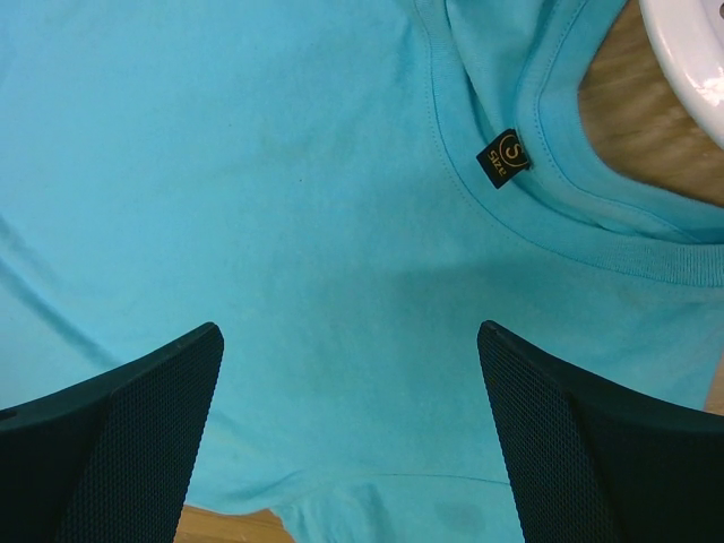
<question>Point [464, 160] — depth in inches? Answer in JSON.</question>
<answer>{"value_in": 7.8}</answer>
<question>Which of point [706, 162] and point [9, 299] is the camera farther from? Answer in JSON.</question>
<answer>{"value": "point [9, 299]"}</answer>
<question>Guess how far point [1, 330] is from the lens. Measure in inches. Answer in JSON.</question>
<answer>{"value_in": 14.6}</answer>
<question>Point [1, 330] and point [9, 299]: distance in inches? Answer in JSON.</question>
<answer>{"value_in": 1.4}</answer>
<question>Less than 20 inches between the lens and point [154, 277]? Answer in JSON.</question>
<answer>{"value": true}</answer>
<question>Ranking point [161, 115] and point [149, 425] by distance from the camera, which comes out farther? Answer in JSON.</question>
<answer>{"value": "point [161, 115]"}</answer>
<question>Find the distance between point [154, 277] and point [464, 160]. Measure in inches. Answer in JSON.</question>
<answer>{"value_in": 8.2}</answer>
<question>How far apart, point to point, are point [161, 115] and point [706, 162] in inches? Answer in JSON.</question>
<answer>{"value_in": 10.7}</answer>
